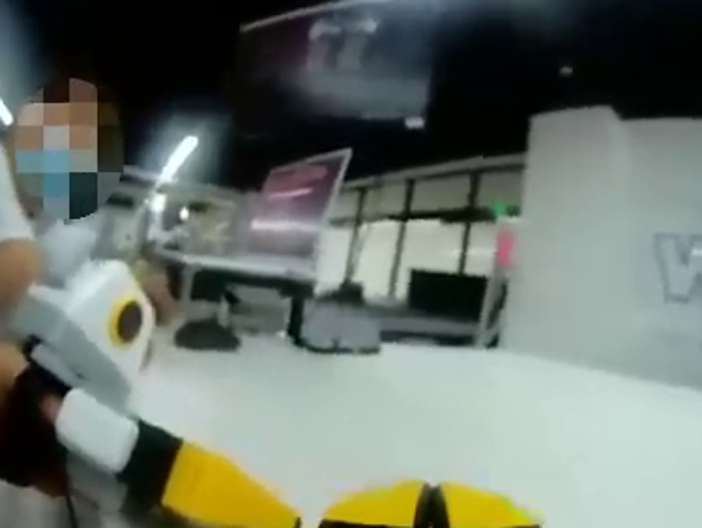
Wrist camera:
The camera is separated from point x=384, y=457 by 278 mm.
From the lens, point x=699, y=145 is about 2428 mm away.
The camera depth at point x=371, y=444 is 299 mm.
